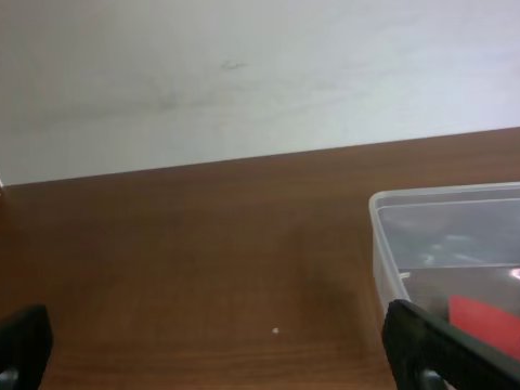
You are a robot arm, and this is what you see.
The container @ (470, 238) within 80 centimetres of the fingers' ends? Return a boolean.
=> true
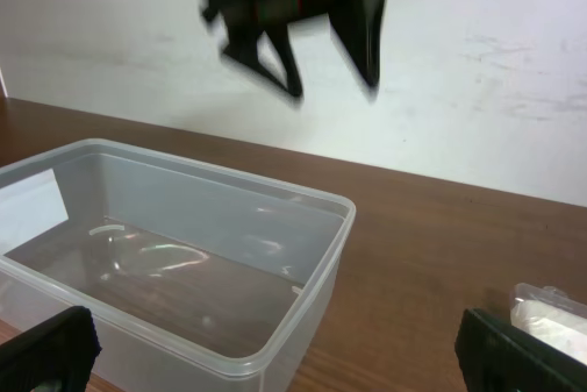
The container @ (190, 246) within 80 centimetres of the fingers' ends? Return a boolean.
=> true
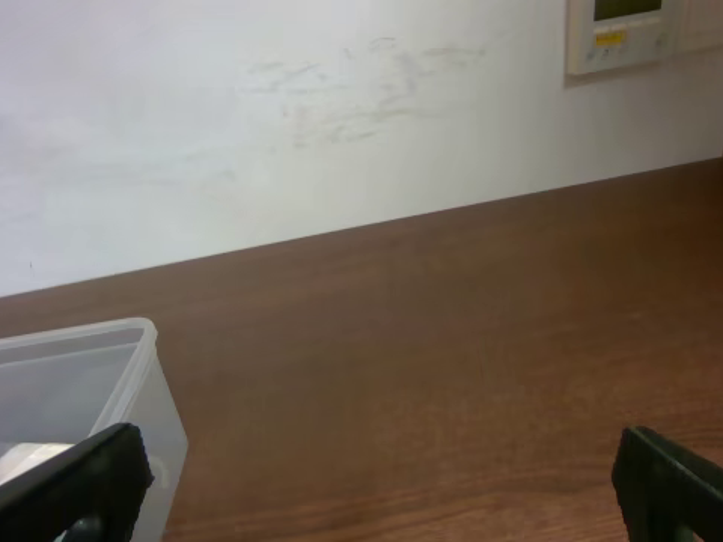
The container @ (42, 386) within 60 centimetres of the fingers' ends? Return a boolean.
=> true
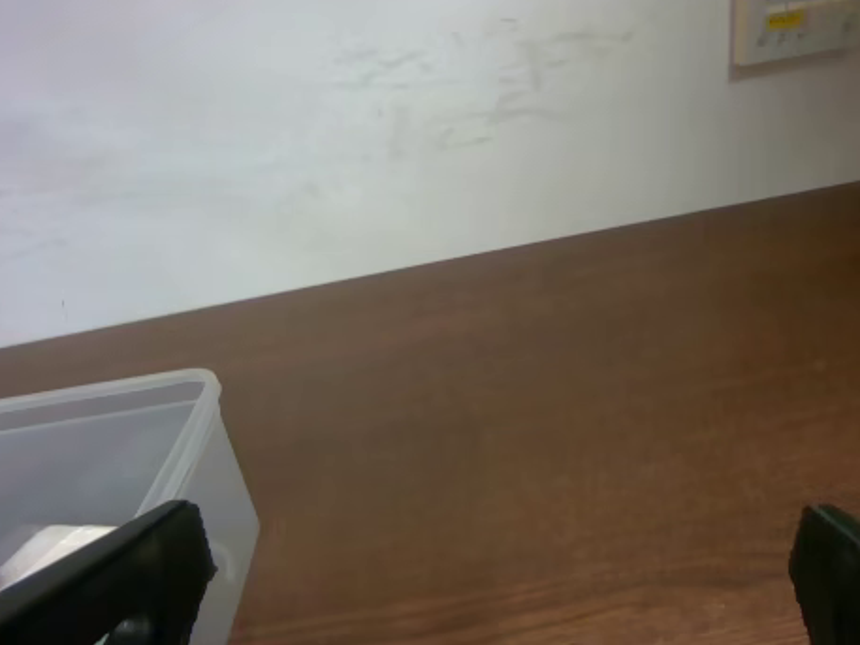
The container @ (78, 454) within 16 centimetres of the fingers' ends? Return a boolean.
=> false
